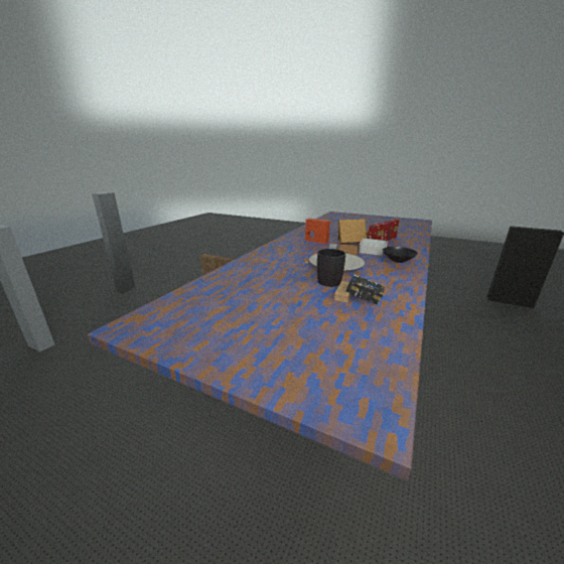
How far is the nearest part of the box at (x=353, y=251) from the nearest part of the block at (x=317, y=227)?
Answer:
Roughly 8.7 cm
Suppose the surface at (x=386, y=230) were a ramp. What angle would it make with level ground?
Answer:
Roughly 90 degrees
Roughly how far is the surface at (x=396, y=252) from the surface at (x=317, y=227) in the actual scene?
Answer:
Roughly 39.1 cm
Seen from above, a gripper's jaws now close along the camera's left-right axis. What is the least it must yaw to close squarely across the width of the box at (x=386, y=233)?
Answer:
Roughly 49 degrees
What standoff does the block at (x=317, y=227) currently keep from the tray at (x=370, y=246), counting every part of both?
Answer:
Roughly 16.5 cm
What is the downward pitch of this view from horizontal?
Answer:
Roughly 24 degrees
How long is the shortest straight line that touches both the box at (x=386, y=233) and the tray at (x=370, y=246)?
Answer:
Roughly 1.5 cm
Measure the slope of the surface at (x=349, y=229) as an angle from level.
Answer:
Roughly 62 degrees
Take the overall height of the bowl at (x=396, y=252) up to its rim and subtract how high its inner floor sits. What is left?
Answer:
Roughly 3.7 cm
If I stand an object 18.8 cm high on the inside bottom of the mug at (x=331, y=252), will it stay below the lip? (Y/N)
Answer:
N
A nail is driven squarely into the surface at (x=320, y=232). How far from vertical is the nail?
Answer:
Roughly 89 degrees
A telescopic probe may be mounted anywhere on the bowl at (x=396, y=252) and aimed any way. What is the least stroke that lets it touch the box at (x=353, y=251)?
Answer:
Roughly 10.8 cm
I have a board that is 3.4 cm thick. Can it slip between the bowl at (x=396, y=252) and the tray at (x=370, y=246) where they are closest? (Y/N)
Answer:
N
